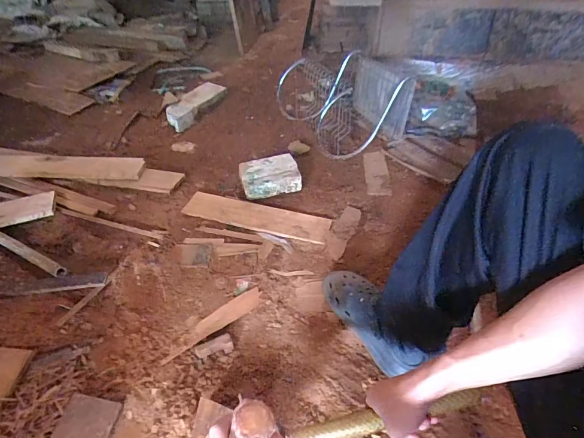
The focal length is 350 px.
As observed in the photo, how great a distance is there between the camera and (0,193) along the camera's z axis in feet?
3.300

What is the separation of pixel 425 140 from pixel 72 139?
134.6 centimetres

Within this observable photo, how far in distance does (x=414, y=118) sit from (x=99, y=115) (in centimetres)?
128.1

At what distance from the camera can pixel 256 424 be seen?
323 millimetres

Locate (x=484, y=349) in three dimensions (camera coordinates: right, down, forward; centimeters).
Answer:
(21.0, 14.3, 40.0)

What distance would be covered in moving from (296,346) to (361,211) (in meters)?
0.468

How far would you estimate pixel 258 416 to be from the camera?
33.0 centimetres

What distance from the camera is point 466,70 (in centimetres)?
172.6

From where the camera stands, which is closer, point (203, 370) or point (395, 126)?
point (203, 370)

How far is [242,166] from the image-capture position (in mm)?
1057

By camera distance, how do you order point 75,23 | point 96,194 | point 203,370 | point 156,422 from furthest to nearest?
point 75,23
point 96,194
point 203,370
point 156,422

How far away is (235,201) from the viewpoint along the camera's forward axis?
1.036 meters

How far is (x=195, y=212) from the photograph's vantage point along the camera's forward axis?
39.19 inches

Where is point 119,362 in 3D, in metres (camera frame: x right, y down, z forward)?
(-0.331, 0.274, 0.655)

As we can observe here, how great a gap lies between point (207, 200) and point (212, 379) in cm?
53.8

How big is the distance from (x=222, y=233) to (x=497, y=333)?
67.7 centimetres

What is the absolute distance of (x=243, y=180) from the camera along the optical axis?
1015 mm

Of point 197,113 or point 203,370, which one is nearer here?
point 203,370

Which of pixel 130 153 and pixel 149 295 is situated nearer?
pixel 149 295

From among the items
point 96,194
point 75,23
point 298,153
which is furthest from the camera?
point 75,23

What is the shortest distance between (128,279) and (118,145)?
666 millimetres

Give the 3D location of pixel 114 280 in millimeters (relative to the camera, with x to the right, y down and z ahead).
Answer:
(-417, 144, 802)

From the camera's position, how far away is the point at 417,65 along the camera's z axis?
5.446 feet
